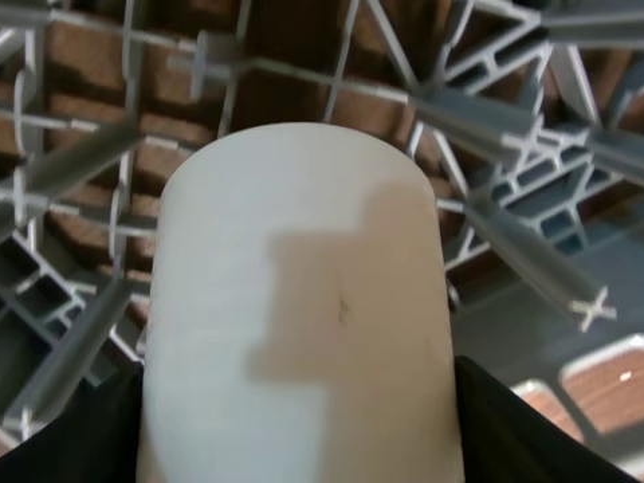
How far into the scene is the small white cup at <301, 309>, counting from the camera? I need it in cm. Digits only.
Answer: 7.0
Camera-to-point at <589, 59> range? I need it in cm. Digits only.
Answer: 17.8
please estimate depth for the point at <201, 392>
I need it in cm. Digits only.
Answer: 6.8
